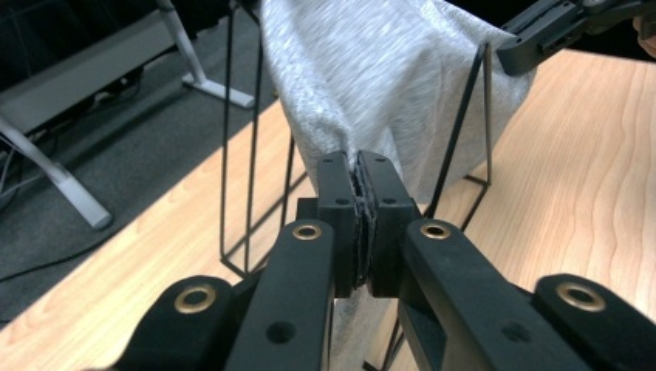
Input: How far would I have to move to get from the cloth at pixel (x=387, y=70) to point (x=235, y=246) in a straight line (centimetres)? Just the number.
Output: 21.1
Input: Which is further into the scene, the cloth at pixel (x=387, y=70) or point (x=54, y=78)?
Output: point (x=54, y=78)
Input: How far are point (x=123, y=44) and point (x=53, y=64) from each other (centimetres)? Just the number.
Output: 25.8
Input: Based on this photo, what's the distance between point (x=457, y=241) and point (x=361, y=34) (centimetres)? Just the number.
Output: 12.6
Input: distance camera point (x=235, y=246)
[centimetres] Just the number.
Output: 30.3
Input: Which is closest to the camera between point (x=457, y=241) and point (x=51, y=266)?
Output: point (x=457, y=241)
Input: dist point (x=54, y=78) to point (x=51, y=266) (centimetres)? Just the number.
Output: 67.7
